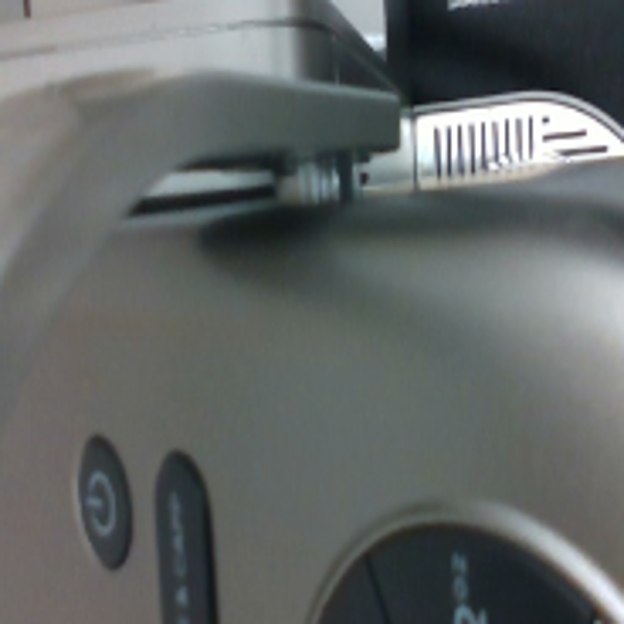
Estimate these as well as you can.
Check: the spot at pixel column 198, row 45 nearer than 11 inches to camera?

Yes.

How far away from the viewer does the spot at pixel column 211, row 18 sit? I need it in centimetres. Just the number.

18.5

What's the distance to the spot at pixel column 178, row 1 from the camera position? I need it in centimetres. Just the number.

18.8

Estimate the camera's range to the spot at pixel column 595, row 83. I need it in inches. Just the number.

16.5

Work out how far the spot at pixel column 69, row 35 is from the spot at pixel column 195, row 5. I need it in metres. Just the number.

0.032

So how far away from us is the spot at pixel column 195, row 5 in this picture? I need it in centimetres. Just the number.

18.7

